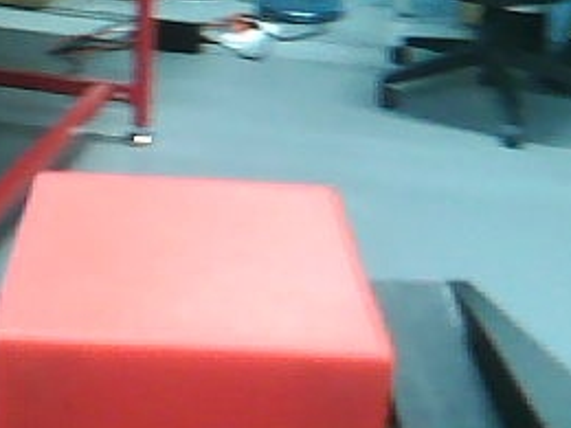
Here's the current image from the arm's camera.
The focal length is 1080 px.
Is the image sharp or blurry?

Somewhat blurry

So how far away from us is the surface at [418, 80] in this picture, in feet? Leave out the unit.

10.0

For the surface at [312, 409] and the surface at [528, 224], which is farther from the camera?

surface at [528, 224]

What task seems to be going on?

The gripper seems to be holding or approaching a red block.

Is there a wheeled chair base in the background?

Yes, a dark wheeled chair base is at the upper right.

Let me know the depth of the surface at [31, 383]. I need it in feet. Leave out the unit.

0.3

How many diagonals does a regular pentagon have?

Five diagonals

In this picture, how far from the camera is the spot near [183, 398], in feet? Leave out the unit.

0.3

